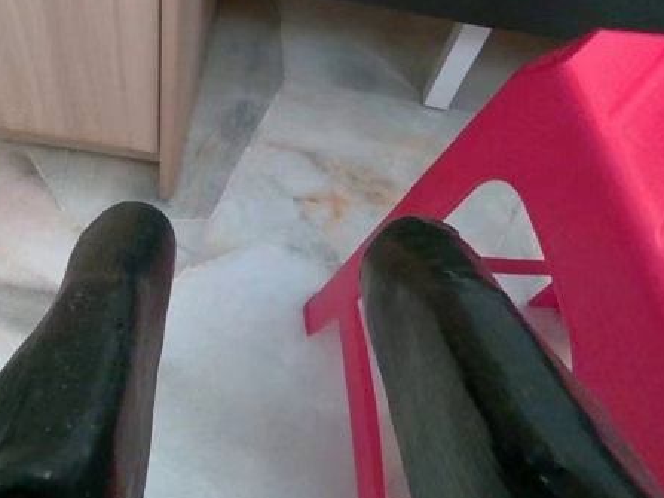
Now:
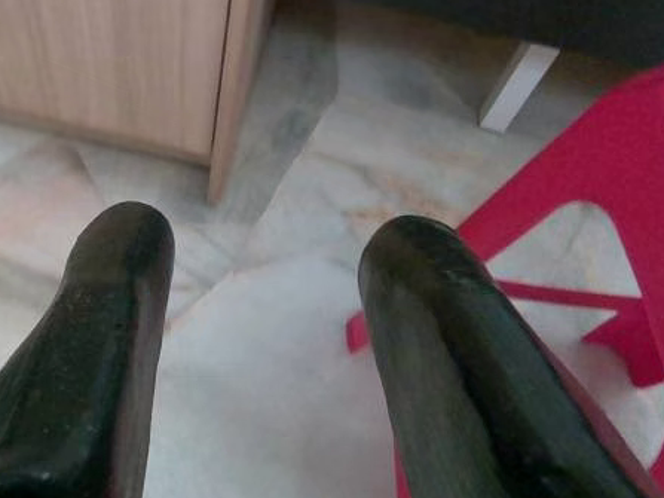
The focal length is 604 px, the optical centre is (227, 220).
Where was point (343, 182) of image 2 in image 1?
[294, 168]
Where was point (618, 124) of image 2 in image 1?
[524, 105]
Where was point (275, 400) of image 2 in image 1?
[238, 387]
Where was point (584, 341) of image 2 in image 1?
[530, 305]
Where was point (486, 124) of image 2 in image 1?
[429, 102]
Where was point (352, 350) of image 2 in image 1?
[310, 332]
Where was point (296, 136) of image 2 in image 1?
[245, 126]
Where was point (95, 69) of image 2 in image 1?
[36, 75]
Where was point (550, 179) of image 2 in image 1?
[470, 159]
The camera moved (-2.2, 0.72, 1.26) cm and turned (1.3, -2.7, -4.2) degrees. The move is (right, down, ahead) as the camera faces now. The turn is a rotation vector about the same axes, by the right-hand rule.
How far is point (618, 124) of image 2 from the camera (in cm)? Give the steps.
Match in image 1: (524, 105)
Lens distortion: small
Without the rotation = (524, 105) rotated by (-1.3, 2.7, 4.2) degrees = (566, 140)
Disparity in x = 566 - 618 = -52 px
Pixels from centre = 566 - 227 = 339 px
Depth = (focal length * move right - pixels from centre * move ahead) / disparity = (604 * (-2.2) - 339 * 1.26) / (-52) = (-1328.8 - 427.14) / (-52) = -1755.94 / (-52) = 33.8 cm
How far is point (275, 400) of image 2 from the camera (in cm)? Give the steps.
Match in image 1: (238, 387)
Lens distortion: small
Without the rotation = (238, 387) rotated by (-1.3, 2.7, 4.2) degrees = (254, 404)
Disparity in x = 254 - 275 = -21 px
Pixels from centre = 254 - 227 = 27 px
Depth = (focal length * move right - pixels from centre * move ahead) / disparity = (604 * (-2.2) - 27 * 1.26) / (-21) = (-1328.8 - 34.02) / (-21) = -1362.82 / (-21) = 64.9 cm
